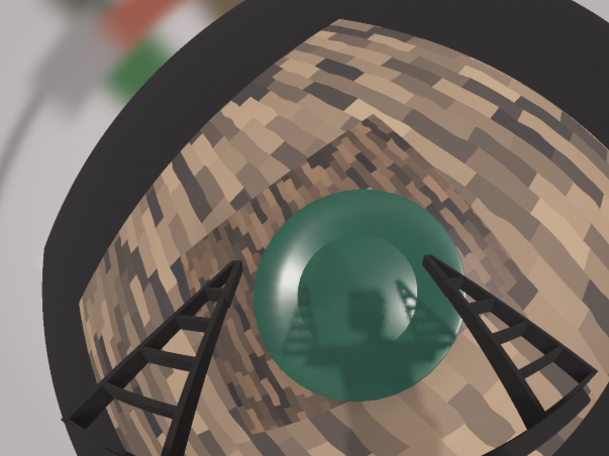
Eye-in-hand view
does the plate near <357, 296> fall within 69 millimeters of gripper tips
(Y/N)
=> N
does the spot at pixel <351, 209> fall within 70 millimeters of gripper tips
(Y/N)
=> N
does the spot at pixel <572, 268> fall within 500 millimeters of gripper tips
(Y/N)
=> Y
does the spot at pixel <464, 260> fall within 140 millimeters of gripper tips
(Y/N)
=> N
